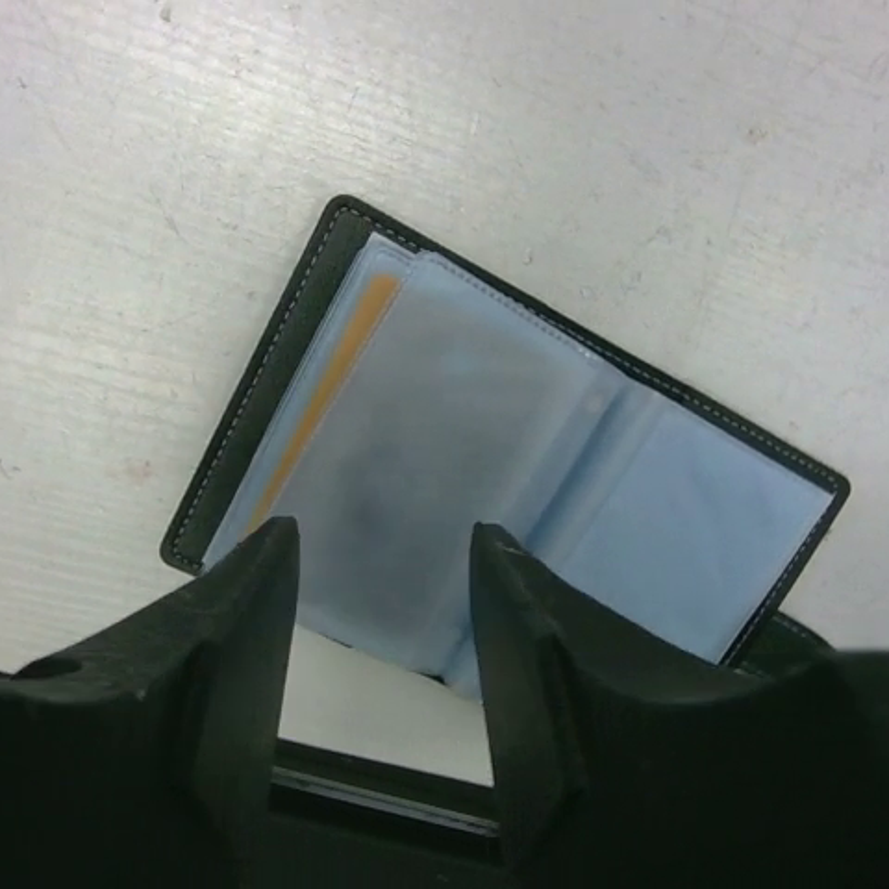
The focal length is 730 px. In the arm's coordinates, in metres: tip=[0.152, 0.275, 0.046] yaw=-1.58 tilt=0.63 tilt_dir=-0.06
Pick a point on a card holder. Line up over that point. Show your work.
Card holder: pixel (439, 406)
Going straight down, the gripper lands at: (378, 487)
Gap right in the image ≈ 0.015 m
Gap up in the image ≈ 0.020 m
Image right, in the arm's axes = (cos(yaw), sin(yaw)) = (cos(-1.58), sin(-1.58)) = (-0.009, -1.000)
Image up, in the arm's axes = (-sin(yaw), cos(yaw)) = (1.000, -0.009)
Move = gap right × image right + gap up × image up = 0.015 × (-0.009, -1.000) + 0.020 × (1.000, -0.009) = (0.020, -0.015) m
Goal = tip + move = (0.152, 0.275) + (0.020, -0.015) = (0.172, 0.260) m
Distance to move = √(0.020² + (-0.015)²) = 0.025 m
Lined up before the move (within 0.02 m)? 0.025 ≥ 0.02, so no
